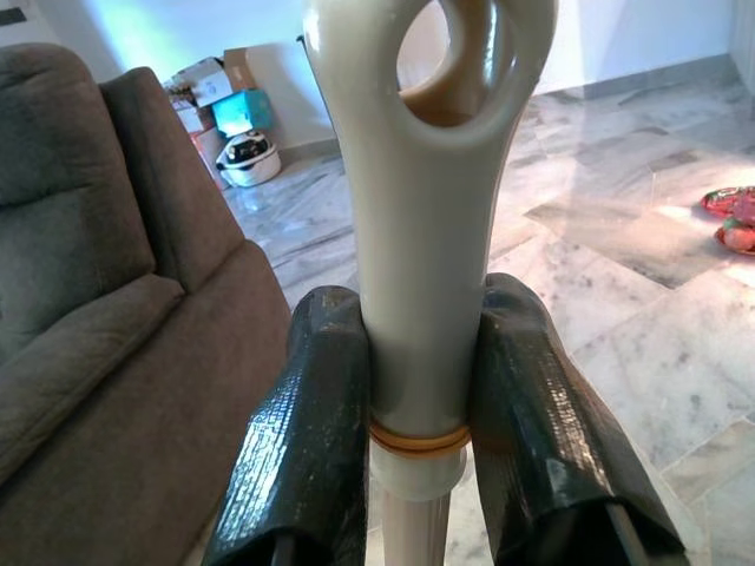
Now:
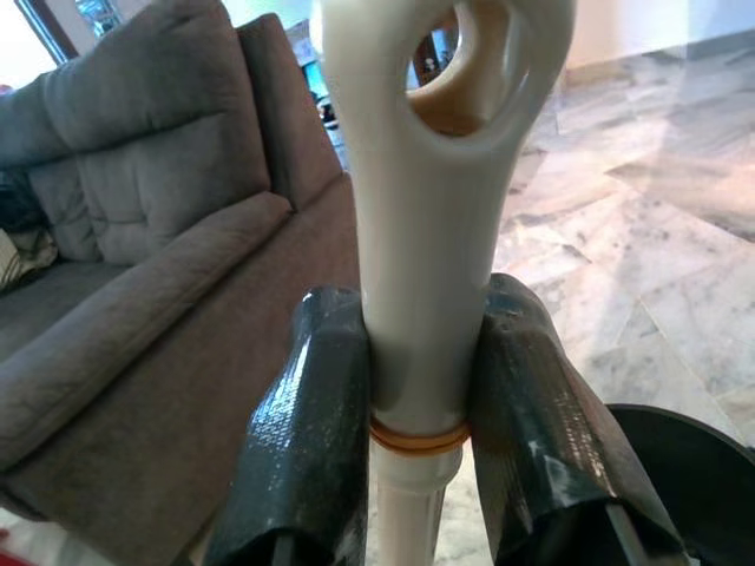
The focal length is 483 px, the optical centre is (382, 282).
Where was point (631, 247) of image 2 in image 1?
[558, 296]
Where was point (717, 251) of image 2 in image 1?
[640, 299]
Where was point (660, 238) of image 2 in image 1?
[584, 286]
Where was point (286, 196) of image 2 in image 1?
[175, 277]
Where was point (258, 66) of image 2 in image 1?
[131, 128]
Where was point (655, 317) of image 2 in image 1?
[589, 377]
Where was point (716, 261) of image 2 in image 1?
[640, 309]
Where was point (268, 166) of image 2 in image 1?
[151, 243]
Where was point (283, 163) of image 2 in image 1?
[169, 238]
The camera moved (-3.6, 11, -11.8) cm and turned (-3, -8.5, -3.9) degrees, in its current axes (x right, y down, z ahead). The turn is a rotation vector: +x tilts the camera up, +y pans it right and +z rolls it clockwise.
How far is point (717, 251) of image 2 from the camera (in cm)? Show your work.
In image 1: (640, 299)
Lens distortion: small
With the camera's turn undone = (640, 299) rotated by (3, 8.5, 3.9) degrees = (739, 296)
Shift in y = 296 - 251 = 45 px
Pixels from centre = 296 - 282 = 14 px
Depth = (focal length × move down - pixels from centre × move ahead) / shift = (483 × 11 - 14 × (-11.8)) / 45 = (5313 - (-165.2)) / 45 = 5478.2 / 45 = 121.7 cm
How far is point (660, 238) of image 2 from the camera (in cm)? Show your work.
In image 1: (584, 286)
Lens distortion: small
With the camera's turn undone = (584, 286) rotated by (3, 8.5, 3.9) degrees = (675, 277)
Shift in y = 277 - 238 = 39 px
Pixels from centre = 277 - 282 = -5 px
Depth = (focal length × move down - pixels from centre × move ahead) / shift = (483 × 11 - (-5) × (-11.8)) / 39 = (5313 - 59) / 39 = 5254 / 39 = 134.7 cm
